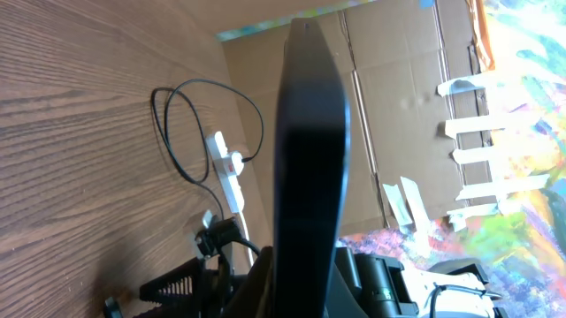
I need to know: is the socket at [225, 165] over 96 cm from the camera? (Y/N)
N.
I need to know: is the phone at [309, 151] over 2 cm from the camera? (Y/N)
Y.
I need to know: is the surface at [425, 94] over 50 cm from the camera? (Y/N)
Y.
I need to know: is the surface at [90, 278] over 11 cm from the camera? (Y/N)
Y.
I need to know: is the surface at [110, 168] over 50 cm from the camera? (Y/N)
N.
I need to know: is the surface at [195, 233] over 43 cm from the camera? (Y/N)
N.
The phone at [309, 151] and the socket at [225, 165]: distance? Round it.
About 64 cm.
Let me know the depth of the surface at [537, 242]. Round it.
About 107 cm.
